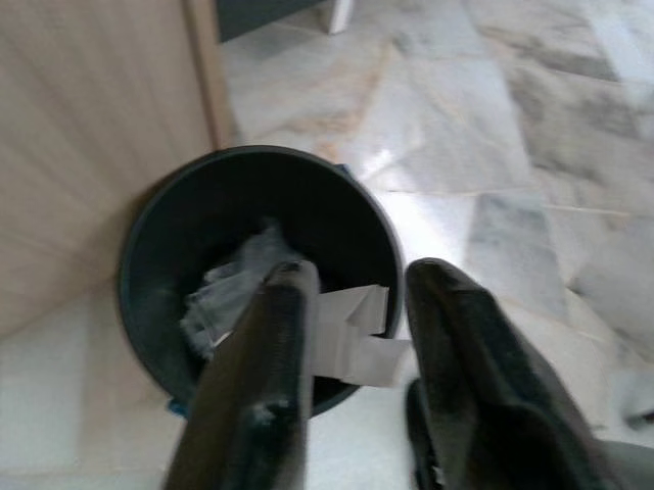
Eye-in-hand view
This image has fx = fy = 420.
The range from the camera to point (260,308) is 7.1 cm.
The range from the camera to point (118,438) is 61.1 cm.
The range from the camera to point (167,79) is 30.6 cm.
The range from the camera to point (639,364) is 80.1 cm.
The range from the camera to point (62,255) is 43.4 cm.
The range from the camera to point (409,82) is 88.2 cm.
